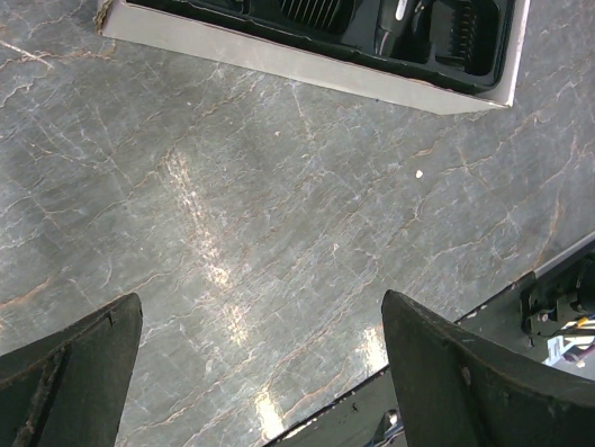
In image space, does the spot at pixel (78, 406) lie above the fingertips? No.
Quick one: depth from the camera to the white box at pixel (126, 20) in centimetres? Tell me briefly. I'd estimate 21.1 cm.
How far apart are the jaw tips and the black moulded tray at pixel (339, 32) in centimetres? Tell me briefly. Around 17.3 cm to the black moulded tray.
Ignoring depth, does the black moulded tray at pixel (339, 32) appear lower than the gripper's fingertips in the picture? No.
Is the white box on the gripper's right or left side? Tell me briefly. The white box? left.
